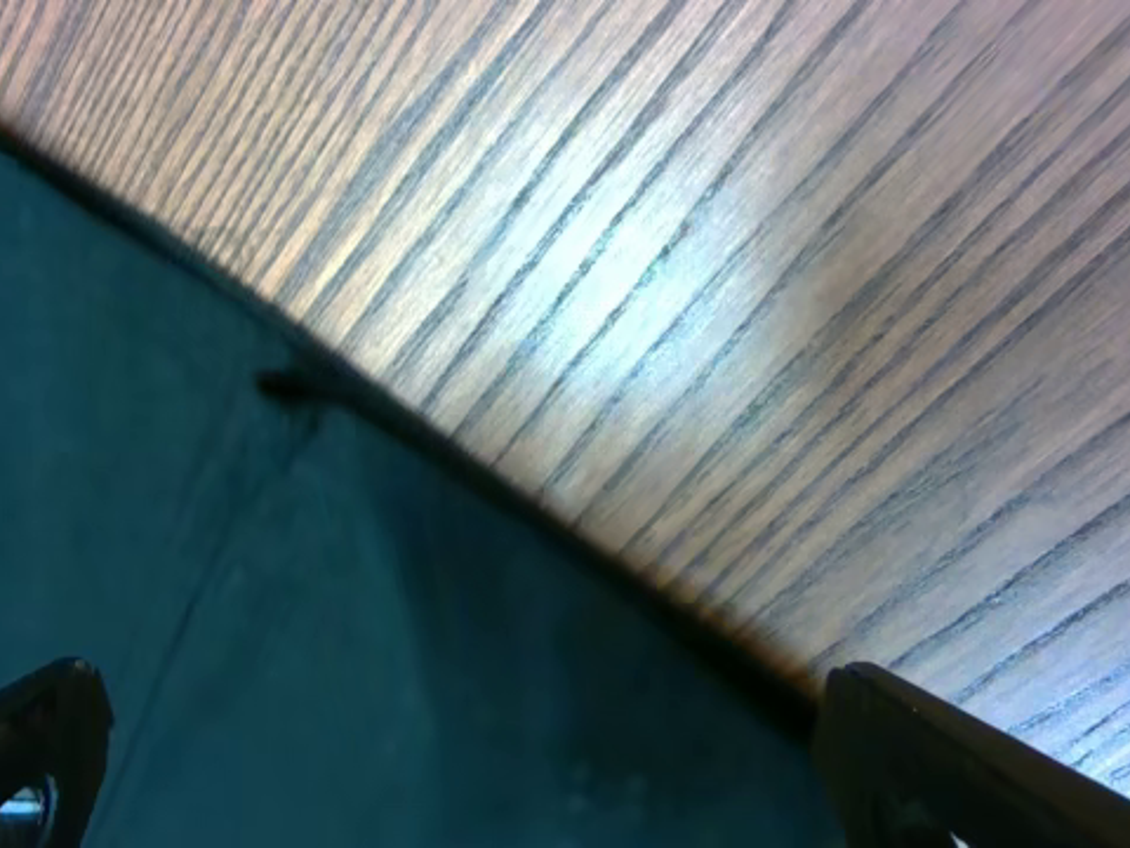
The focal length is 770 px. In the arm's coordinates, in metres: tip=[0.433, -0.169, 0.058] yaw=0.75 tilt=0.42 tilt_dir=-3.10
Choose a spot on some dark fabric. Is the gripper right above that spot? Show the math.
Dark fabric: pixel (27, 491)
Going straight down, the gripper lands at: (563, 547)
Error right in the image ~ -0.144 m
Error up in the image ~ -0.002 m
Image right, in the arm's axes = (cos(yaw), sin(yaw)) = (cos(0.75), sin(0.75)) = (0.732, 0.682)
Image up, in the arm's axes = (-sin(yaw), cos(yaw)) = (-0.682, 0.732)
Move = error right * image right + error up * image up = -0.144 * (0.732, 0.682) + (-0.002) * (-0.682, 0.732) = (-0.104, -0.100) m
Target = tip + move = (0.433, -0.169) + (-0.104, -0.100) = (0.329, -0.269) m
Length of the move = sqrt((-0.104)**2 + (-0.100)**2) = 0.144 m
Lined up (within 0.02 m)? 0.144 >= 0.02, so no
